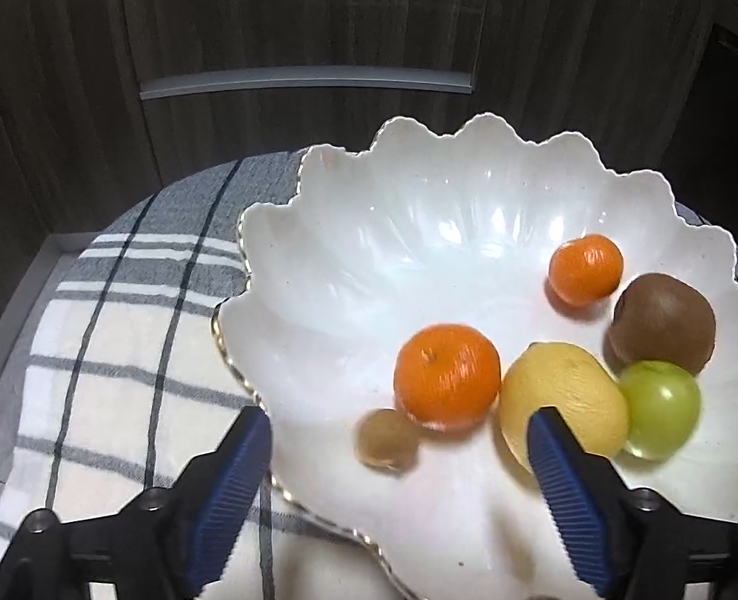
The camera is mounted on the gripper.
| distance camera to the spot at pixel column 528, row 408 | 0.15 metres. |
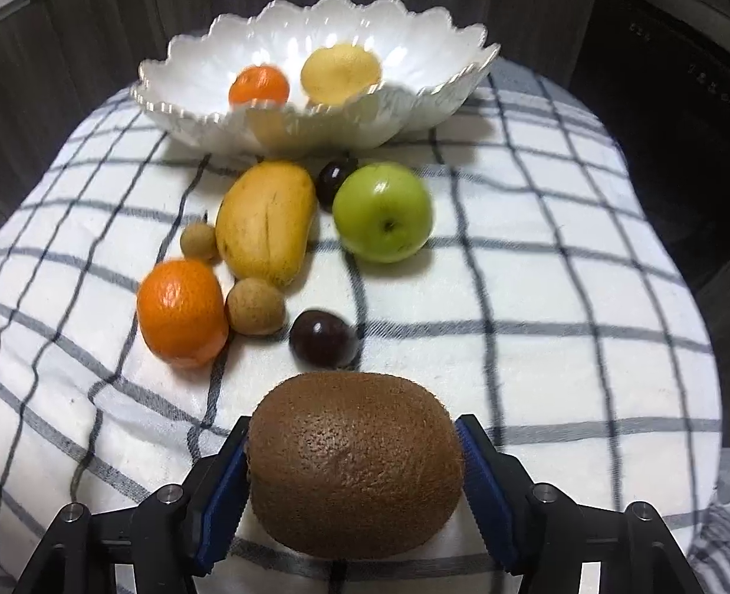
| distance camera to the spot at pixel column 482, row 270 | 0.18 metres. |
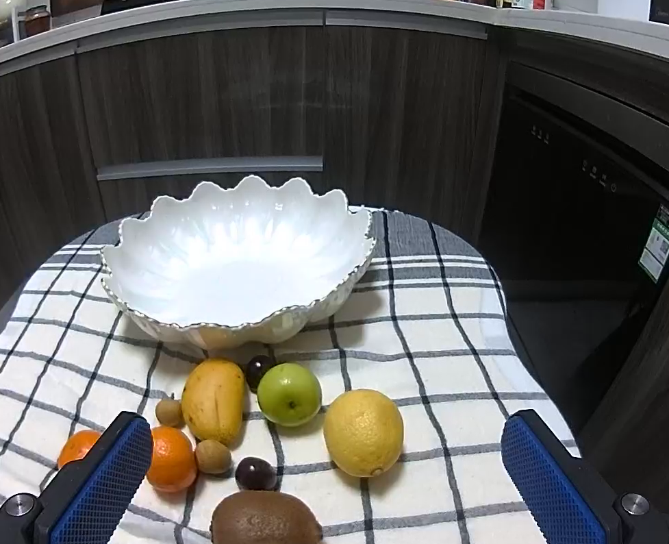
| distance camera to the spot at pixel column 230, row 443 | 0.28 metres. |
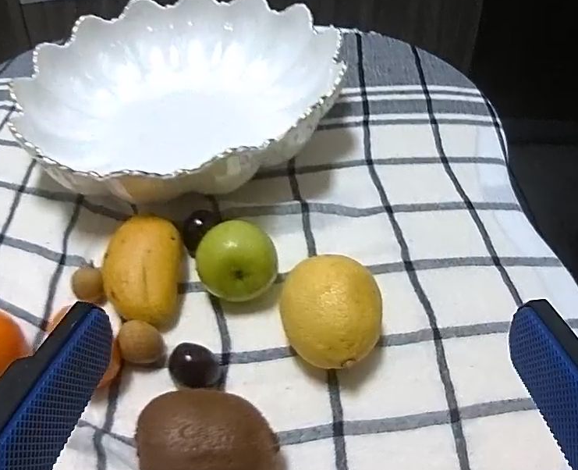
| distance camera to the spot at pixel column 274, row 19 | 0.44 metres. |
